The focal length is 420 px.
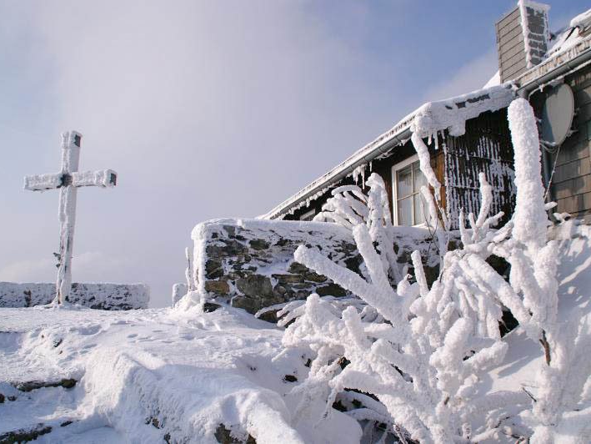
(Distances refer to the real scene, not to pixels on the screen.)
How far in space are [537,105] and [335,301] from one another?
14.9 feet

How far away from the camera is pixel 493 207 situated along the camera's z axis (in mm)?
6458

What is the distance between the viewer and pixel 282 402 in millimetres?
2053

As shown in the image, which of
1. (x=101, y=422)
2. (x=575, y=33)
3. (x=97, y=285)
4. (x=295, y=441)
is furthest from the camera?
(x=97, y=285)

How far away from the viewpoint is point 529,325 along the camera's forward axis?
1.48m

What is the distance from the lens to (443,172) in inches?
248

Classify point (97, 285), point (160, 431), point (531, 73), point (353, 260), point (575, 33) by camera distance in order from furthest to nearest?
point (97, 285) → point (575, 33) → point (531, 73) → point (353, 260) → point (160, 431)

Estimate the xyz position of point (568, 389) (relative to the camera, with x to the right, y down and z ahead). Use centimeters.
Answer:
(97, 59, 146)

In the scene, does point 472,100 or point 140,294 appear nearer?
point 472,100

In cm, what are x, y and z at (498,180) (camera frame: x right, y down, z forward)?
(327, -67, 668)

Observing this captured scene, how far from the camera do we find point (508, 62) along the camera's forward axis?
762cm

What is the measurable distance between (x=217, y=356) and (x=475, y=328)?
2225mm

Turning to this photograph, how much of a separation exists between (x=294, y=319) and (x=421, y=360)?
3014 millimetres

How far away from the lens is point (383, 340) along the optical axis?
5.30ft

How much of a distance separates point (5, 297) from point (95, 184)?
3.87 metres

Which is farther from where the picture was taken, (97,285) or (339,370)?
(97,285)

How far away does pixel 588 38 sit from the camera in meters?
5.12

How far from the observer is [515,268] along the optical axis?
1.44 m

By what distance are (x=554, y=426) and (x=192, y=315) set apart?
3.58m

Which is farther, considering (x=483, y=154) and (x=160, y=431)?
(x=483, y=154)

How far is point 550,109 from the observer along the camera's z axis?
5.92 metres

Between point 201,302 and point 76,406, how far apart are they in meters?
1.94

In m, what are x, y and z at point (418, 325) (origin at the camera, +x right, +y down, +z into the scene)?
(0.53, 0.45, 1.79)
